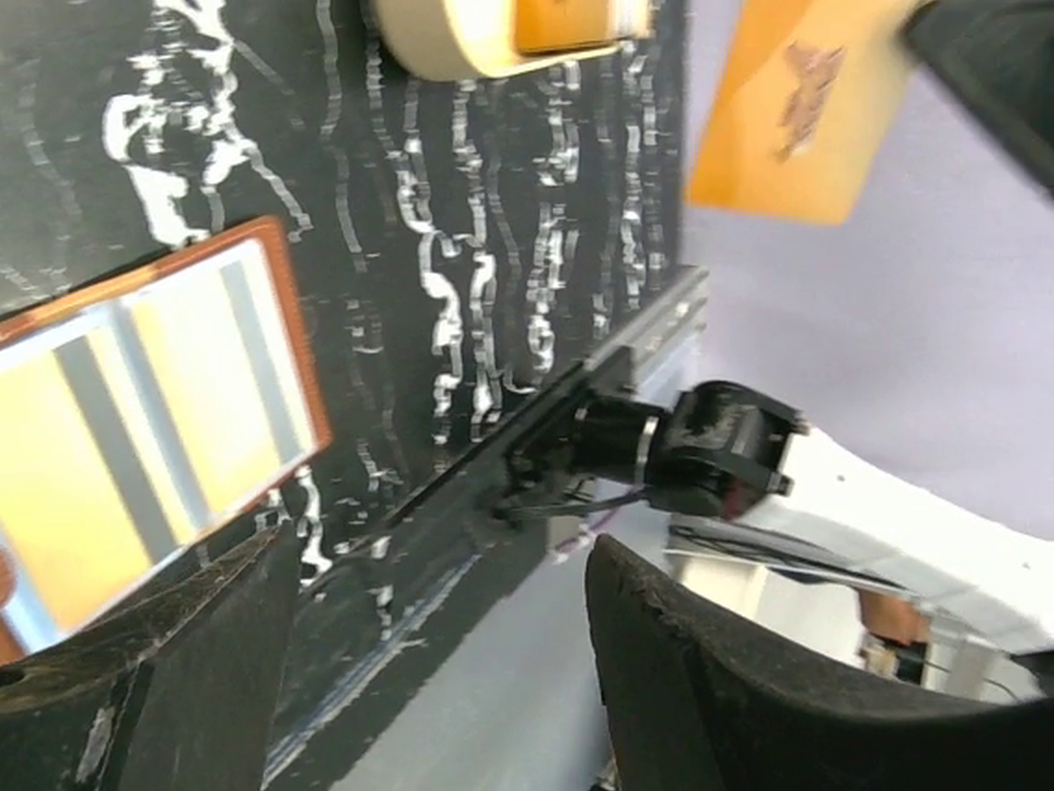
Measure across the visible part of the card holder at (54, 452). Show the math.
Actual size: about 9.9 cm
Edges: (34, 309), (142, 584)
Size in pixels = sqrt((142 - 34)^2 + (584 - 309)^2) = 295 px
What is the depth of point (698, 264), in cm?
73.1
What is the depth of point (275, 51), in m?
0.269
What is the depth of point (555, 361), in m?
0.515
